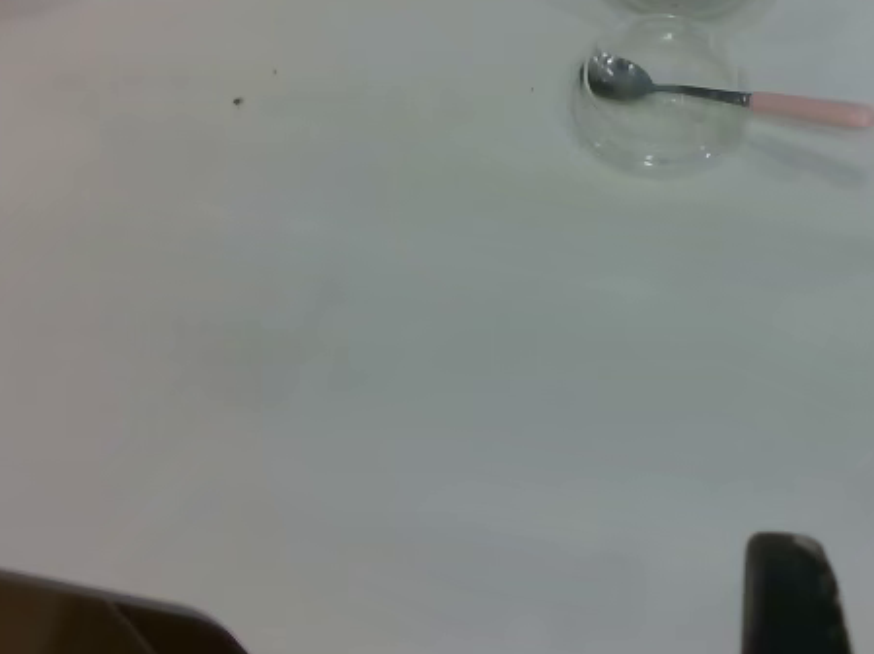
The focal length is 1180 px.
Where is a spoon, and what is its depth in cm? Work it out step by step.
Pixel: (618, 78)
Edge pixels: (587, 72), (867, 128)
Size in the image = sqrt((867 - 587)^2 + (128 - 72)^2) = 286 px
Physical size ≈ 14.3 cm
Depth = focal length * physical size / size in the image = 1180 * 14.3 / 286 = 59.0 cm
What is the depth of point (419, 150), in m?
0.59
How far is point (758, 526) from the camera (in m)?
0.49
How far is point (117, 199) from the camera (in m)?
0.58
